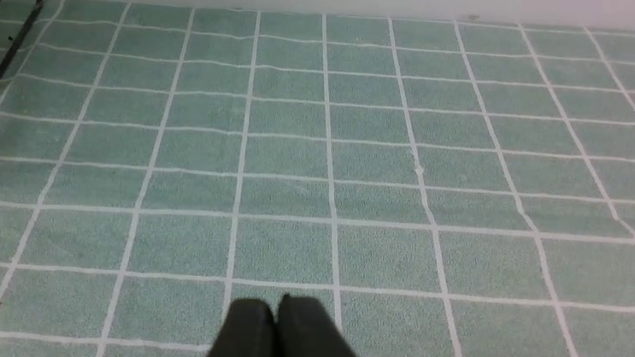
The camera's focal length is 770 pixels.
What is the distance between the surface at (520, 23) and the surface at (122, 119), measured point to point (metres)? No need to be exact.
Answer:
Looks like 0.31 metres.
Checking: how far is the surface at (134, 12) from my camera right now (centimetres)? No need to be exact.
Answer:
Depth: 56 centimetres.
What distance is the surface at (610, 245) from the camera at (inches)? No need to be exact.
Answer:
About 15 inches.
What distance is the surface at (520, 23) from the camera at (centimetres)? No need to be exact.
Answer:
About 58 centimetres.
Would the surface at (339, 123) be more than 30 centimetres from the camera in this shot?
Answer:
yes
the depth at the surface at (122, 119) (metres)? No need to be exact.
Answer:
It's about 0.44 metres away.
